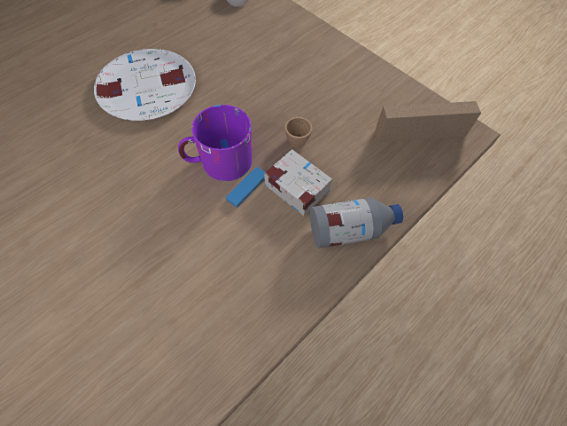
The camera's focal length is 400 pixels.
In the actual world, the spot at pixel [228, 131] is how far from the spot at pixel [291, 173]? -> 0.14m
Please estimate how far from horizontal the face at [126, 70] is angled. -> 2°
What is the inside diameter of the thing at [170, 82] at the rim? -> 0.19m
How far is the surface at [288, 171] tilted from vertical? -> 90°
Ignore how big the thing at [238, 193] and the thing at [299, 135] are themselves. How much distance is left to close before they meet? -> 0.07m
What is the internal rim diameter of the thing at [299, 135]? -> 0.04m
